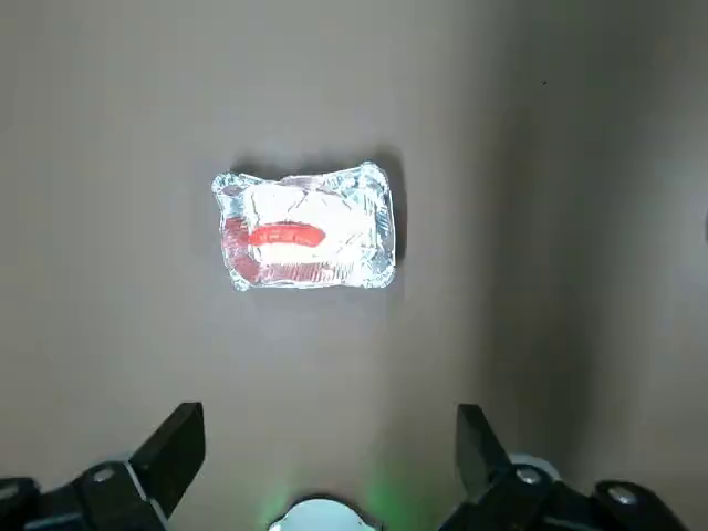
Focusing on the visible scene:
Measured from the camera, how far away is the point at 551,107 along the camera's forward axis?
52.4 cm

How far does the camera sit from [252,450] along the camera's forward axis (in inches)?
27.78

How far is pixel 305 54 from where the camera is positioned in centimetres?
52.7

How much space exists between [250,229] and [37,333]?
0.402 m

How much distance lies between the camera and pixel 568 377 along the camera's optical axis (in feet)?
2.051

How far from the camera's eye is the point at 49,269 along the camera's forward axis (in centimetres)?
63.7

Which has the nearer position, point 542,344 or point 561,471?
point 542,344

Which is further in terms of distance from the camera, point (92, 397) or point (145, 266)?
point (92, 397)

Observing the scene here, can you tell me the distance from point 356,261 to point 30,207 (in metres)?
0.476

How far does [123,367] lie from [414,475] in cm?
49.8

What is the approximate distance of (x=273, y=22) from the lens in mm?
519

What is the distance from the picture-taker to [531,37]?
503mm

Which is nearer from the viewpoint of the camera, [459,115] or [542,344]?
[459,115]

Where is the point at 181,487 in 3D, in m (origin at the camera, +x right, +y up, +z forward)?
(-0.050, -0.062, 0.123)

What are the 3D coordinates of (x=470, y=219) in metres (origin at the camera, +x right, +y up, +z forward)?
(0.152, 0.069, 0.570)

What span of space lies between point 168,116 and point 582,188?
0.546 meters

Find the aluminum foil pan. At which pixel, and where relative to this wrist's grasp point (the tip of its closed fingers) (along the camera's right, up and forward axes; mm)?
[304,226], offset (-60, 111, 416)

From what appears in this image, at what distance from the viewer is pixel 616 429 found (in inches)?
25.33
